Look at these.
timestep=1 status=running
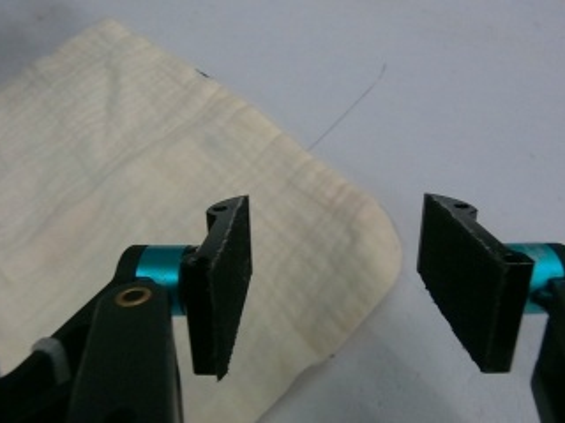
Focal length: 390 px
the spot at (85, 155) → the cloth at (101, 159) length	0.012 m.
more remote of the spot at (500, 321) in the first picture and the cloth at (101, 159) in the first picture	The cloth at (101, 159) in the first picture.
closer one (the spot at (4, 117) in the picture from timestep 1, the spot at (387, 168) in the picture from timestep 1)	The spot at (387, 168) in the picture from timestep 1.
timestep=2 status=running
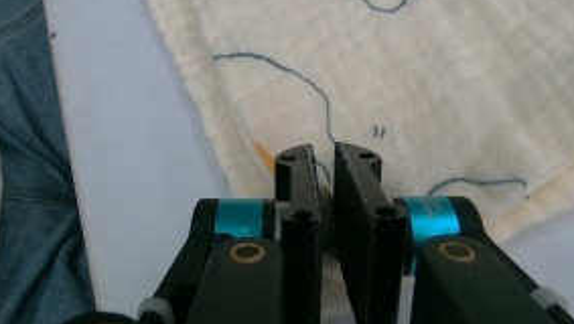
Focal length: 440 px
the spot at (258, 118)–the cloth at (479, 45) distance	0.067 m.
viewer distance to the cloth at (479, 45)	0.127 m.
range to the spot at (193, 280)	0.072 m.
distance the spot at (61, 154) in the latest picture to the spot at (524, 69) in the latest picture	0.286 m.
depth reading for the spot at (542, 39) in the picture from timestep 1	0.198 m.
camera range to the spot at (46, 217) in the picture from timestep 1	0.204 m.
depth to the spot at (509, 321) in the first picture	0.070 m.
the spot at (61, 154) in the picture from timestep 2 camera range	0.302 m.
